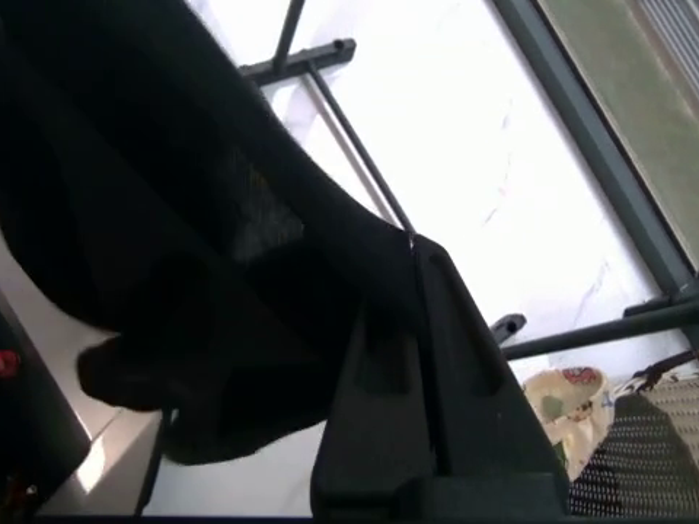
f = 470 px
> How much farther than the spot at pixel [680, 450] is the spot at pixel [312, 95] from the camera? (in millimetres)
307 millimetres
> How much farther than the spot at pixel [653, 453] is the spot at pixel [348, 105] from the camera? (in millimetres)
306 millimetres
> Distance of the spot at pixel [535, 316] from the lens? (in millimetres)
1090 millimetres
> what depth is the spot at pixel [685, 210] at
(in millimetres)
1169 millimetres
